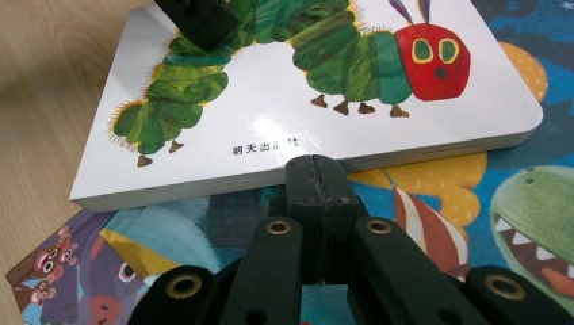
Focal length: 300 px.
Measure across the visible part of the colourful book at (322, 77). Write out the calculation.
Physical size ≈ 16.0 cm
Edge pixels: (98, 112), (501, 50)
Size in pixels = √((501 − 98)² + (112 − 50)²) = 408 px
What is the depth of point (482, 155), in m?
0.11
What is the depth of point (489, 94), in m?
0.09
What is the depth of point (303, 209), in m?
0.07
